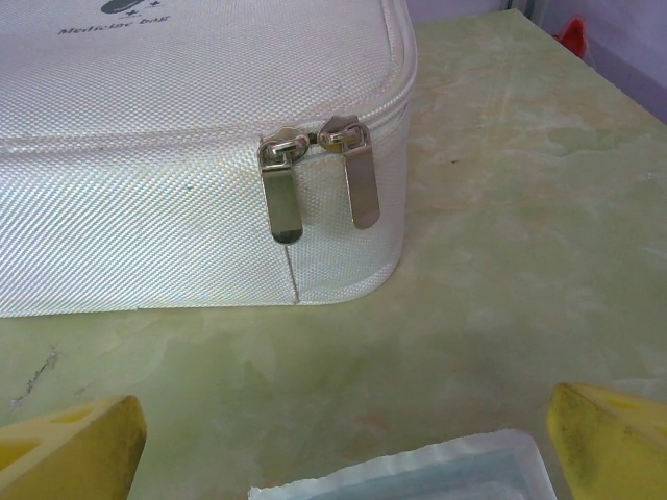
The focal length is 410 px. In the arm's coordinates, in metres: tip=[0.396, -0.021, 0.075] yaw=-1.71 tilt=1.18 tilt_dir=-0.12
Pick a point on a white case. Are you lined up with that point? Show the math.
White case: at (156, 156)
Where the gripper would land if it went straight down: (355, 478)
Offset right in the image ~ -0.054 m
Offset up in the image ~ 0.069 m
Image right, in the arm's axes = (cos(yaw), sin(yaw)) = (cos(-1.71), sin(-1.71)) = (-0.139, -0.990)
Image up, in the arm's axes = (-sin(yaw), cos(yaw)) = (0.990, -0.139)
Move = offset right * image right + offset up * image up = -0.054 * (-0.139, -0.990) + 0.069 * (0.990, -0.139) = (0.076, 0.044) m
Goal = tip + move = (0.396, -0.021) + (0.076, 0.044) = (0.472, 0.023) m
Length of the move = sqrt(0.076**2 + 0.044**2) = 0.088 m
Lined up (within 0.02 m)? 0.088 >= 0.02, so no
